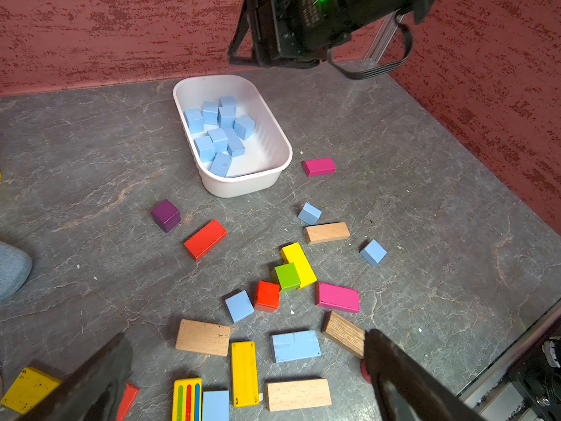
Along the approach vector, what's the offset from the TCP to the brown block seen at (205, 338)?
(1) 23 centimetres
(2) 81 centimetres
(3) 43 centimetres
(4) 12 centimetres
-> 4
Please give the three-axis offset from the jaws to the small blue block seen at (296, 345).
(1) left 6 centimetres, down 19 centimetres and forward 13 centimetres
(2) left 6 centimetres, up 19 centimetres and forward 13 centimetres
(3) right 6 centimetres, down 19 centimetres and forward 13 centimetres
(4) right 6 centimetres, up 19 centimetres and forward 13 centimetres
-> 3
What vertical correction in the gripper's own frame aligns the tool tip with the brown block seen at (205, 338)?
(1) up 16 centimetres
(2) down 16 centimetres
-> 2
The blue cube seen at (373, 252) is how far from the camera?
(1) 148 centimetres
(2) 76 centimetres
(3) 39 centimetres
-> 3
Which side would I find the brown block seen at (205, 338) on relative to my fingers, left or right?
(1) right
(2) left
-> 2
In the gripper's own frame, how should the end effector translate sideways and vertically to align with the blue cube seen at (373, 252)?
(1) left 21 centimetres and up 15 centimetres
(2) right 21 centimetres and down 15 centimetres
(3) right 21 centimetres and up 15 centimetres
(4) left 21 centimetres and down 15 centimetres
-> 2
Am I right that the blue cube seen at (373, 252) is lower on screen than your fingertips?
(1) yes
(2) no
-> 2
